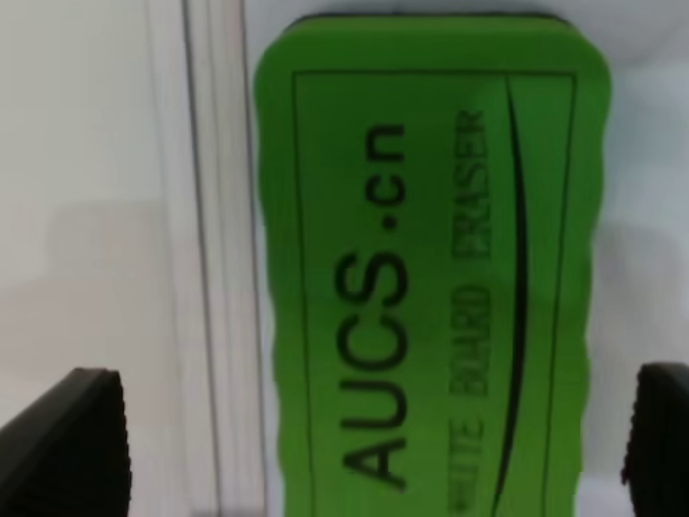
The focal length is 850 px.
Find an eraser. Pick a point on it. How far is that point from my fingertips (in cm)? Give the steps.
Where the fingertips would meet: pixel (386, 392), depth: about 12.4 cm
Eraser: pixel (434, 262), depth: about 15.8 cm
Ahead = object depth - fingertip depth = 15.8 - 12.4 = 3.4 cm
Right of the fingertips: about 1.0 cm
Down from the fingertips: about -1.6 cm
Total distance = sqrt(ahead^2 + right^2 + down^2) = sqrt(3.4^2 + 1.0^2 + (-1.6)^2) = 3.9 cm
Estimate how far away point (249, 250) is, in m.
0.188
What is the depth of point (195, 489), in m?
0.214
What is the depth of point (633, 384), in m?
0.109
